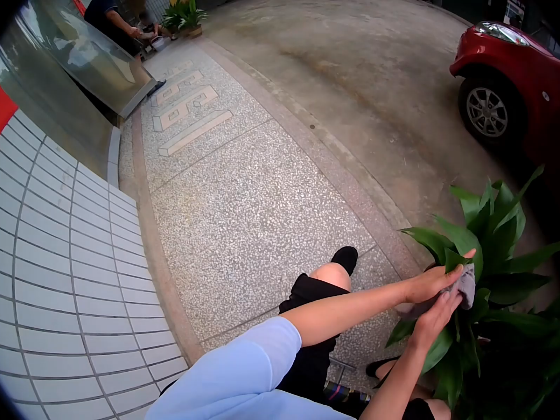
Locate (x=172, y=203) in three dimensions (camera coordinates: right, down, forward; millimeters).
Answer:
(-587, -38, 1072)

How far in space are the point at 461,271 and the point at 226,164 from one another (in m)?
1.092

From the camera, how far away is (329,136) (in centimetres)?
105.9

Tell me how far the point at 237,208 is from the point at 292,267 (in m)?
0.371

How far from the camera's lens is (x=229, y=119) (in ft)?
4.092

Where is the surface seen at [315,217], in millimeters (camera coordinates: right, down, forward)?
(151, 31, 909)

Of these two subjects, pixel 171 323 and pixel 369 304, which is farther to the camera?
pixel 171 323

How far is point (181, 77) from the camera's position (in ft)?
5.279

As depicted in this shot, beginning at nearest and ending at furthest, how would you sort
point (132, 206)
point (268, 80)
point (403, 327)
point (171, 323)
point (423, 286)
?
1. point (423, 286)
2. point (403, 327)
3. point (171, 323)
4. point (132, 206)
5. point (268, 80)

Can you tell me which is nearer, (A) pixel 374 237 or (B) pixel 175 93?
(A) pixel 374 237

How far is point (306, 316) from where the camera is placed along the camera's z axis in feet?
1.017

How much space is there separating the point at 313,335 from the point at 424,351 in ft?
0.643

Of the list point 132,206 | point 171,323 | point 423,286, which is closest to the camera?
point 423,286

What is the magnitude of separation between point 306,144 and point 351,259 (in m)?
0.612

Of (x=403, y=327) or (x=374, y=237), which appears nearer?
(x=403, y=327)

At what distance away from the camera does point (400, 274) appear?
74.6cm

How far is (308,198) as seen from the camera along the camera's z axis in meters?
0.947

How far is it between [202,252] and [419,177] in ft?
3.645

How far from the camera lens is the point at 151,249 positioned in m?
0.984

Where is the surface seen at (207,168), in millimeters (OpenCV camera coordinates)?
(-399, -228, 1120)

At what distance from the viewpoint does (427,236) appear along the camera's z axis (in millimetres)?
445

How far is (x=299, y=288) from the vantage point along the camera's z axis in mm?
390

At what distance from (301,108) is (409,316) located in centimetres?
118.7
